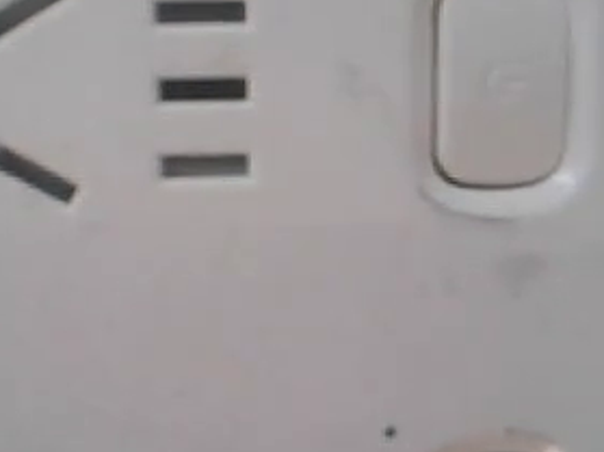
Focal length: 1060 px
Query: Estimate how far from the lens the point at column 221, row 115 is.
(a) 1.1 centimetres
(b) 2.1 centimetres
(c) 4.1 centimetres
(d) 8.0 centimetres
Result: (d) 8.0 centimetres
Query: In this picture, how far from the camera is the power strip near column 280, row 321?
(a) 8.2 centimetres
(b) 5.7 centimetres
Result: (a) 8.2 centimetres
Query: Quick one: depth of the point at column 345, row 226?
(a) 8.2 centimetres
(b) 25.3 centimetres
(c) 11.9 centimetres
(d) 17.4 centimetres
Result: (a) 8.2 centimetres
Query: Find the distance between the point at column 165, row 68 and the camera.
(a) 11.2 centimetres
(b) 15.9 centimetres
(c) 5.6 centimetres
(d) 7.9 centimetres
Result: (d) 7.9 centimetres
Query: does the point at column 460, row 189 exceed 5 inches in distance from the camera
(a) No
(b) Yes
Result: (a) No
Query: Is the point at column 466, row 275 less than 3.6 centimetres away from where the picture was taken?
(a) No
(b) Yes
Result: (a) No
